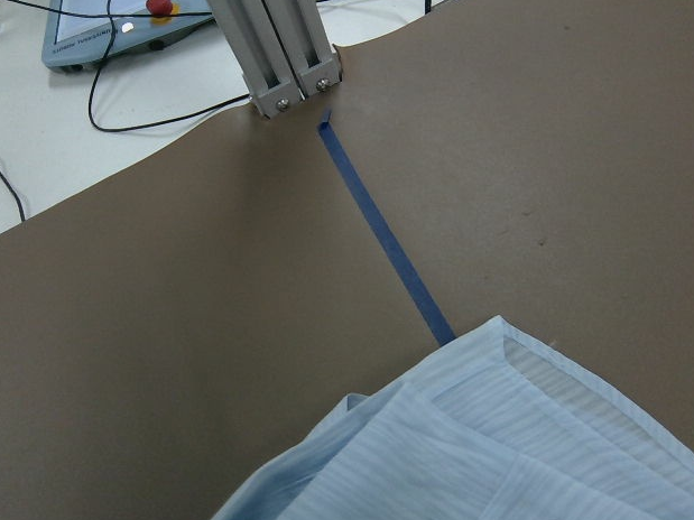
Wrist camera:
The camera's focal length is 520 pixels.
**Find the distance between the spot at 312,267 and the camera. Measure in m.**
Looks like 0.322 m.

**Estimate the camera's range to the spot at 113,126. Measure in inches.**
Estimated at 23.5 in.

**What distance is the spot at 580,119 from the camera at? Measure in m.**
Around 0.325 m.

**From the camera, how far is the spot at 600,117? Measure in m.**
Roughly 0.322 m.

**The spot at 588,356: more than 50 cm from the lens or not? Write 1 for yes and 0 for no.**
0

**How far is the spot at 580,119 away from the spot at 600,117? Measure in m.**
About 0.012 m, straight-line.

